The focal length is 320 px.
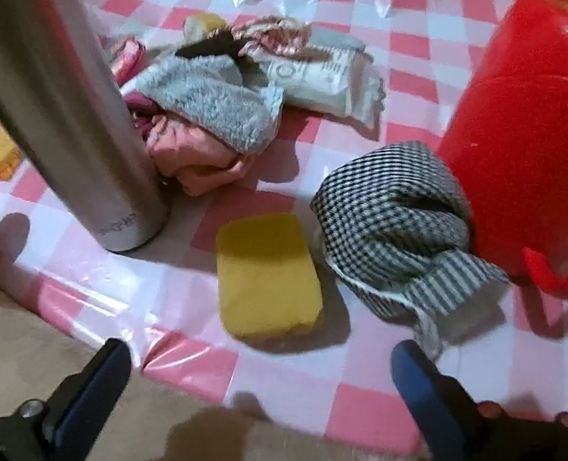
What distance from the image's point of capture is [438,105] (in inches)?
11.17

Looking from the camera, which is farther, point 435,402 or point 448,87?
point 448,87

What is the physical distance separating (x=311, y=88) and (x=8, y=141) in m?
0.330

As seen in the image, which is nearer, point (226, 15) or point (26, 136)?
point (26, 136)

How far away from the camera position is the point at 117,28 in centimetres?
36.3

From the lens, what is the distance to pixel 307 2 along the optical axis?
1.317ft

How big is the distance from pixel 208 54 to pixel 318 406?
244mm

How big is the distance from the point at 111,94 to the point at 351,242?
0.137 meters

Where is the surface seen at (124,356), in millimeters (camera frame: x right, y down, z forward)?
(-58, 46, 101)

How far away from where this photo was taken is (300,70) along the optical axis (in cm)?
24.0

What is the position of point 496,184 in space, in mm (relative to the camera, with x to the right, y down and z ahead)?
(118, -27, 150)

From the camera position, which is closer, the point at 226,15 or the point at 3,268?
the point at 3,268

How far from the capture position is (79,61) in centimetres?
10.3

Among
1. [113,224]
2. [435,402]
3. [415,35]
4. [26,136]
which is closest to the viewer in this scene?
[435,402]

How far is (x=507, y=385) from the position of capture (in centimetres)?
14.7

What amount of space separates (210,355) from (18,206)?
237 millimetres

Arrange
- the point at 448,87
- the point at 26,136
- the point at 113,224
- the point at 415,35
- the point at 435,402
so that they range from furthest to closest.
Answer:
the point at 415,35 > the point at 448,87 > the point at 113,224 > the point at 26,136 > the point at 435,402

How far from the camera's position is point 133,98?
0.194m

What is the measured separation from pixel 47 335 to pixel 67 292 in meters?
0.039

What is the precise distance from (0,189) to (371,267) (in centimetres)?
35.7

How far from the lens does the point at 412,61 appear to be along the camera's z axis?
1.094 ft

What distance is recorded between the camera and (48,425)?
5.5 centimetres

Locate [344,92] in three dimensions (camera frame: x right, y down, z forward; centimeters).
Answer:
(4.9, -10.9, 23.6)
